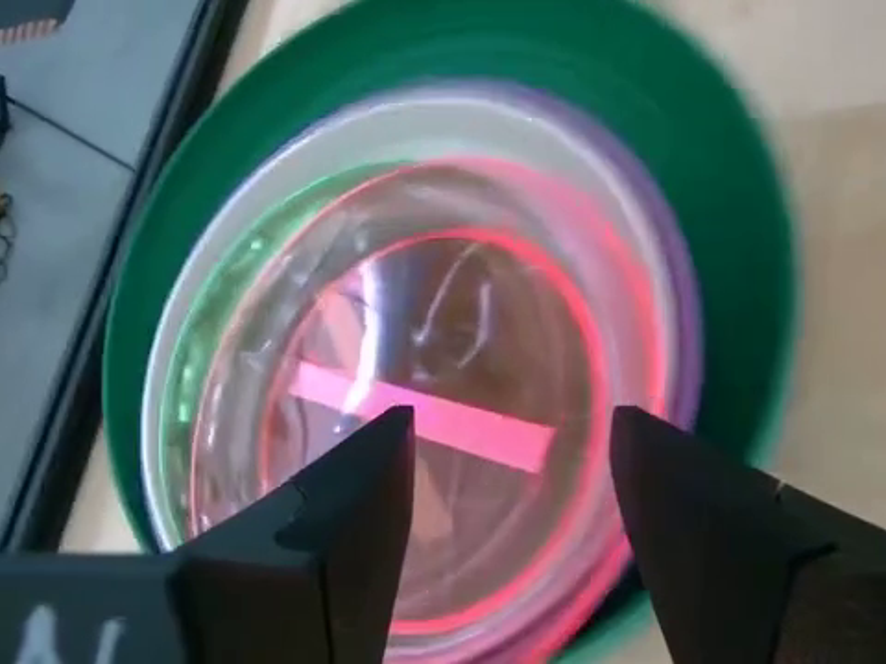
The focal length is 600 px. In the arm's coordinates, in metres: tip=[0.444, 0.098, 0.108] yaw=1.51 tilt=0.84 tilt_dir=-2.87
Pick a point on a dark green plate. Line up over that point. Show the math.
Dark green plate: pixel (754, 240)
Where the gripper would land: (573, 493)
Offset right in the image ≈ 0.056 m
Offset up in the image ≈ 0.068 m
Image right, in the arm's axes = (cos(yaw), sin(yaw)) = (cos(1.51), sin(1.51)) = (0.061, 0.998)
Image up, in the arm's axes = (-sin(yaw), cos(yaw)) = (-0.998, 0.061)
Move = offset right × image right + offset up × image up = 0.056 × (0.061, 0.998) + 0.068 × (-0.998, 0.061) = (-0.064, 0.060) m
Target = tip + move = (0.444, 0.098) + (-0.064, 0.060) = (0.380, 0.158) m
Length of the move = √((-0.064)² + 0.060²) = 0.088 m
Lined up to begin with (within 0.02 m)? 0.088 ≥ 0.02, so no
